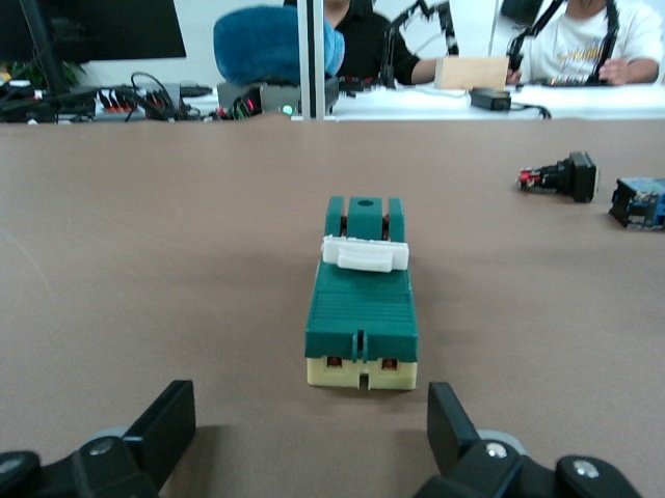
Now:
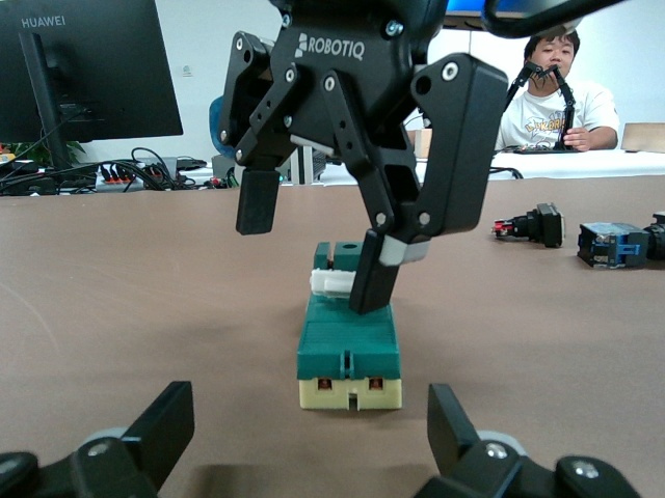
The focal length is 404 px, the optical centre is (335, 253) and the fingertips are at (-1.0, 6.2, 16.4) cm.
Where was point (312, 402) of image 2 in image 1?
[320, 379]
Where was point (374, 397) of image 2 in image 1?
[387, 378]
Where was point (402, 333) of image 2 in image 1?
[418, 301]
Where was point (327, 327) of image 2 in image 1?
[339, 299]
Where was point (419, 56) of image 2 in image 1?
out of view
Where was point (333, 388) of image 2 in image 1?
[342, 366]
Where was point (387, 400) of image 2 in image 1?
[400, 381]
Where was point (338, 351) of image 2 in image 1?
[350, 330]
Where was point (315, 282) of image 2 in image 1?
[327, 253]
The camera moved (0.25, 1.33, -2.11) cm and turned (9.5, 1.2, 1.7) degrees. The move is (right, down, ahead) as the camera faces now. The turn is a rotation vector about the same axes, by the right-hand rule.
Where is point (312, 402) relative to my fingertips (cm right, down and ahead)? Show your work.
In image 1: (320, 379)
Lens distortion: small
Without the rotation = (320, 379) rotated by (-9.5, -1.2, -1.7) degrees = (315, 458)
Shift in y = 458 - 402 = 56 px
Pixels from centre = 458 - 253 = 205 px
Depth = (focal length × move down - pixels from centre × move ahead) / shift = (404 × 1.33 - 205 × (-2.11)) / 56 = (537.32 - (-432.55)) / 56 = 969.87 / 56 = 17.3 cm
Right of the camera = (x - centre x) × depth / focal length = (312 - 335) × 17.3 / 404 = -1.0 cm
Down from the camera = (y - centre y) × depth / focal length = (402 - 253) × 17.3 / 404 = 6.4 cm
From the fingertips = (right, down, depth) - fingertips = (-1.0, 6.4, 17.3) - (-1.0, 6.2, 16.4) = (0.0, 0.2, 0.9) cm
Between the fingers? maybe
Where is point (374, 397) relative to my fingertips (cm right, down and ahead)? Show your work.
In image 1: (387, 378)
Lens distortion: small
Without the rotation = (387, 378) rotated by (-9.5, -1.2, -1.7) degrees = (387, 454)
Shift in y = 454 - 397 = 57 px
Pixels from centre = 454 - 253 = 201 px
Depth = (focal length × move down - pixels from centre × move ahead) / shift = (404 × 1.33 - 201 × (-2.11)) / 57 = (537.32 - (-424.11)) / 57 = 961.43 / 57 = 16.9 cm
Right of the camera = (x - centre x) × depth / focal length = (374 - 335) × 16.9 / 404 = 1.6 cm
Down from the camera = (y - centre y) × depth / focal length = (397 - 253) × 16.9 / 404 = 6.0 cm
From the fingertips = (right, down, depth) - fingertips = (1.6, 6.0, 16.9) - (-1.0, 6.2, 16.4) = (2.6, -0.2, 0.5) cm
Between the fingers? maybe
